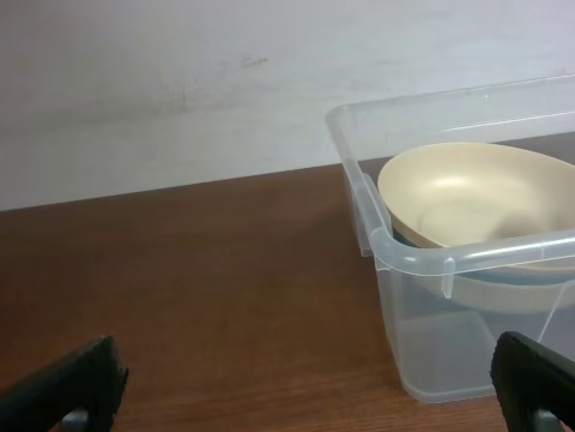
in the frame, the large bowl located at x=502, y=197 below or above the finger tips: above
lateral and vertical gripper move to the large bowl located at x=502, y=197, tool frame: 19.7 cm right, 8.6 cm down
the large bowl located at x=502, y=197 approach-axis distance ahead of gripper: 29.9 cm
